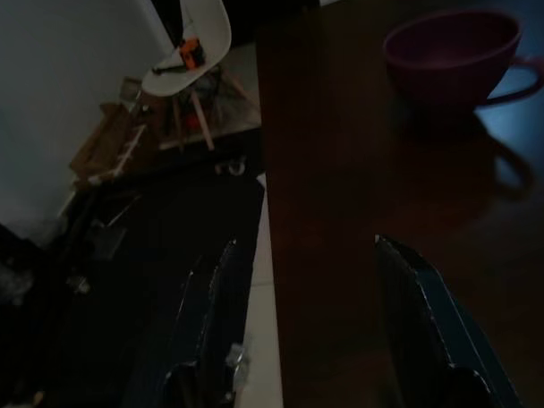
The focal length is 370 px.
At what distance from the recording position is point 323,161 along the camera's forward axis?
30.4 centimetres

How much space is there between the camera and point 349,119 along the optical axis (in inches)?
13.25

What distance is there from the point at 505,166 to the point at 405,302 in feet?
0.656

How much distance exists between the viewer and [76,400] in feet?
2.697

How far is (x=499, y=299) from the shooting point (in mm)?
177

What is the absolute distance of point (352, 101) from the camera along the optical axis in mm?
357

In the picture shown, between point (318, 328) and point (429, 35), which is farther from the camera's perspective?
point (429, 35)

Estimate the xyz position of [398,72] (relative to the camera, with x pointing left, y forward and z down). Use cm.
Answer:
(-9.5, 27.5, -9.9)

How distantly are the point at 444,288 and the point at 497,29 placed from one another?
28.4 cm

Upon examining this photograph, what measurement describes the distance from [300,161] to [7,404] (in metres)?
1.018

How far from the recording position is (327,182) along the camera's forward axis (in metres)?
0.284

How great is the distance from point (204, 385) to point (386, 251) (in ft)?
0.193

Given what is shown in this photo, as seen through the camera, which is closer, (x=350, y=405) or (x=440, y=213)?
(x=350, y=405)

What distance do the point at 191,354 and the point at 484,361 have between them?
0.176 feet

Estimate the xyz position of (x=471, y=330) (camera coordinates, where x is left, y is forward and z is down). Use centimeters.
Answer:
(-4.0, 7.2, 2.5)

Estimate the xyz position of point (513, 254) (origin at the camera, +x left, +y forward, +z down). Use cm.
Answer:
(-12.7, 19.2, 2.7)

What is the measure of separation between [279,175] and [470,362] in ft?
0.830

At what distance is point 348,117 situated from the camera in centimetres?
33.9

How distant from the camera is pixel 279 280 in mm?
233

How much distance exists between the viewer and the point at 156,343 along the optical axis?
0.070 m

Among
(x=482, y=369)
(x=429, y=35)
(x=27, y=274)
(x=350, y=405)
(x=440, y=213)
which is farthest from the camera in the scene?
(x=27, y=274)

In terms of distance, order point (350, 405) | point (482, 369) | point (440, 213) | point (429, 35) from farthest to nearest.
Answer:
point (429, 35)
point (440, 213)
point (350, 405)
point (482, 369)

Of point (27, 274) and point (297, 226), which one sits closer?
point (297, 226)
